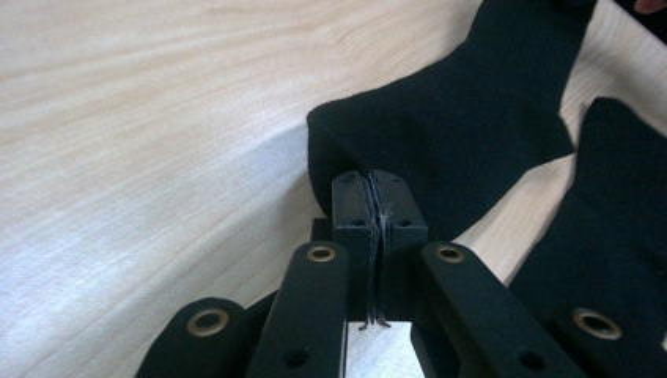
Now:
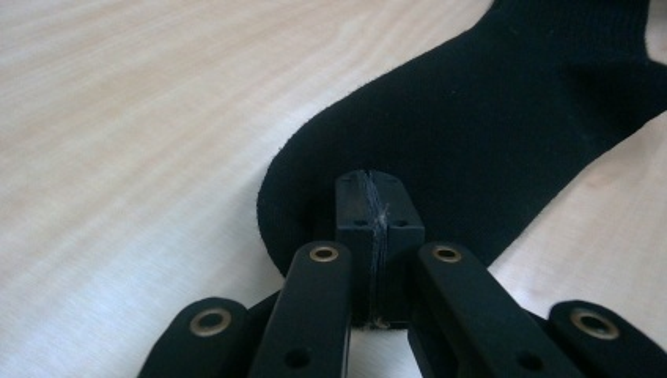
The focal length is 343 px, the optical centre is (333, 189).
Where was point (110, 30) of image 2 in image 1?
[162, 84]
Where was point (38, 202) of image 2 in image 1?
[90, 265]
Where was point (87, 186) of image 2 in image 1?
[137, 253]
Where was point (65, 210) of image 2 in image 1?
[116, 276]
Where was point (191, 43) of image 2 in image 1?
[238, 110]
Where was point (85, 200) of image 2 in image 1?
[135, 268]
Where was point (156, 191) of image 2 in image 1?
[201, 265]
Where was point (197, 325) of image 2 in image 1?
on the gripper
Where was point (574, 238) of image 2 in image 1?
hidden
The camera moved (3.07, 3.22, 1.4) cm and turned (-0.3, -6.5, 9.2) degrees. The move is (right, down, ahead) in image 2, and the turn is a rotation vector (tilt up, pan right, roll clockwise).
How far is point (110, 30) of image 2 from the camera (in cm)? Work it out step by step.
Same point in image 1: (162, 84)
Lens distortion: small
With the camera's turn undone = (162, 84) rotated by (0.3, 6.5, -9.2) degrees = (194, 112)
Parallax in x = 194 − 110 = 84 px
Pixels from centre = 194 − 333 = -139 px
Depth = (focal length × move right − pixels from centre × move ahead) / parallax = (343 × 3.07 − (-139) × 1.4) / 84 = (1053.01 − (-194.6)) / 84 = 1247.61 / 84 = 14.9 cm
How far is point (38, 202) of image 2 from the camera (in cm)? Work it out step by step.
Same point in image 1: (90, 265)
Lens distortion: small
With the camera's turn undone = (90, 265) rotated by (0.3, 6.5, -9.2) degrees = (158, 290)
Parallax in x = 158 − 38 = 120 px
Pixels from centre = 158 − 333 = -175 px
Depth = (focal length × move right − pixels from centre × move ahead) / parallax = (343 × 3.07 − (-175) × 1.4) / 120 = (1053.01 − (-245)) / 120 = 1298.01 / 120 = 10.8 cm
